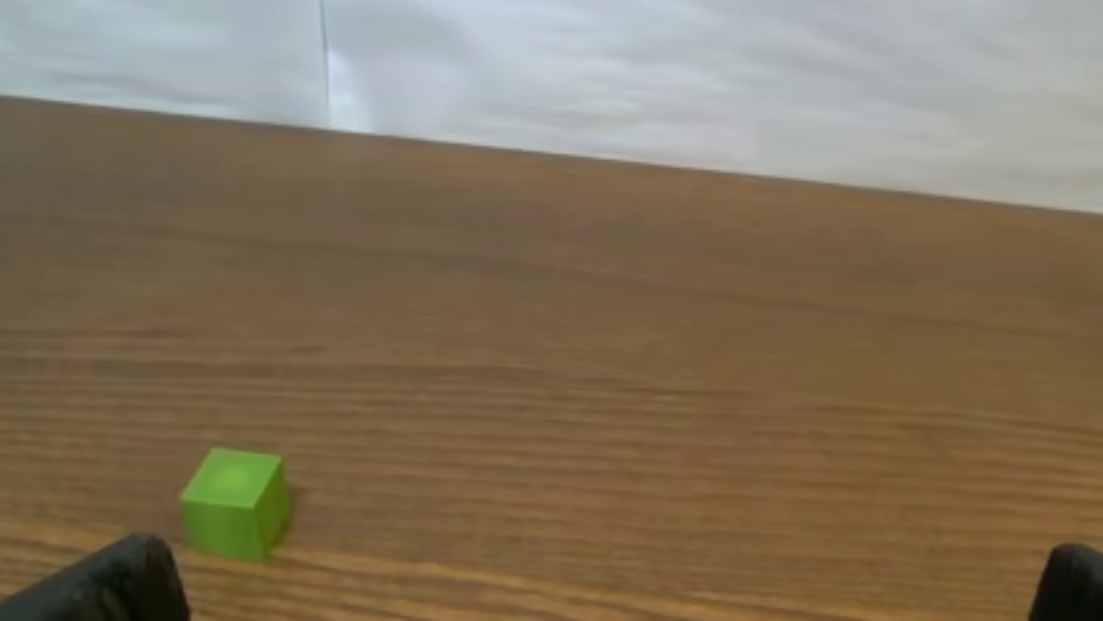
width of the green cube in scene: 3.5 centimetres
